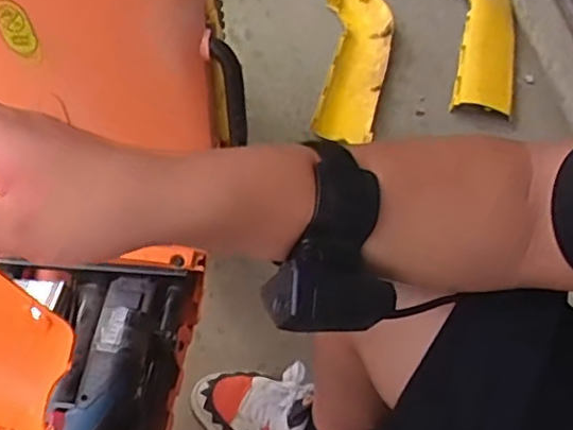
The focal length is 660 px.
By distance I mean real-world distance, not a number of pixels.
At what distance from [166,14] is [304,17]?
864mm

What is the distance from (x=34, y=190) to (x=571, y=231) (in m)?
0.281

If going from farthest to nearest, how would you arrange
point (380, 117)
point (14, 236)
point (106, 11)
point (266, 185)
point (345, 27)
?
1. point (345, 27)
2. point (380, 117)
3. point (106, 11)
4. point (266, 185)
5. point (14, 236)

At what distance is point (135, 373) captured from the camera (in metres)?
0.615

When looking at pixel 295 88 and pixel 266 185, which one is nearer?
pixel 266 185

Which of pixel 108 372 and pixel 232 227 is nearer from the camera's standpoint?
pixel 232 227

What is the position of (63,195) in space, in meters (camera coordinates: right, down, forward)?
(-0.100, -0.008, 0.292)

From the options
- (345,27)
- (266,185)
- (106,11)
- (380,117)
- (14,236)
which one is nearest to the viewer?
(14,236)

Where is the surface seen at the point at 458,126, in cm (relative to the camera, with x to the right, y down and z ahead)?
(30.9, -15.6, 122.6)

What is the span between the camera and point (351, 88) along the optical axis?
1.272m

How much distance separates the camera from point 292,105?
1.257 m

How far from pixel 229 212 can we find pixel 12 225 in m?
0.103

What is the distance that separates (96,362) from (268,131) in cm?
67.6

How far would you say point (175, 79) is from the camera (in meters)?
0.626

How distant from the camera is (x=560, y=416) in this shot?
455mm

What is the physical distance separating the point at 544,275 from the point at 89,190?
0.262 metres

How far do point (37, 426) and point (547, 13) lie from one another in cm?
136.6

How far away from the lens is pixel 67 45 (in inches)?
23.31

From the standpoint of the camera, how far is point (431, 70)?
131.2cm

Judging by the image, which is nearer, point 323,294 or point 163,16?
point 323,294

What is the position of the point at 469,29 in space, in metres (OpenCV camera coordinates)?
(0.353, -0.358, 1.343)

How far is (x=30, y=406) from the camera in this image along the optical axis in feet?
1.095

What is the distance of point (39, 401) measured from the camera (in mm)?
335
